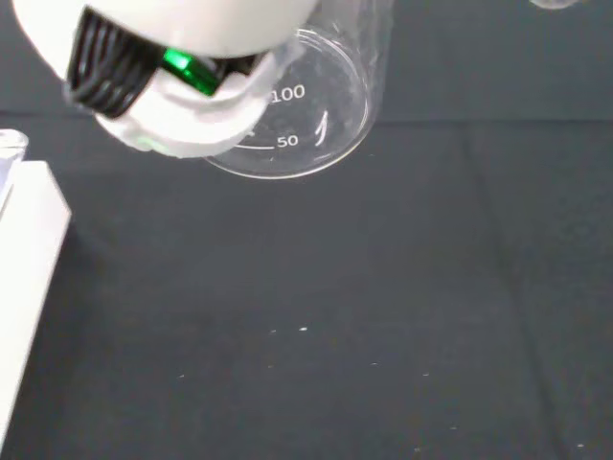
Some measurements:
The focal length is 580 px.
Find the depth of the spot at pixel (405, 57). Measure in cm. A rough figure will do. I'd say 56 cm.
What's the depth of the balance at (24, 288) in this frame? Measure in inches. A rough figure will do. Estimated at 13 in.
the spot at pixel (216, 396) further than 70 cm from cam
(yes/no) No
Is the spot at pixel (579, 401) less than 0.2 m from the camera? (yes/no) No
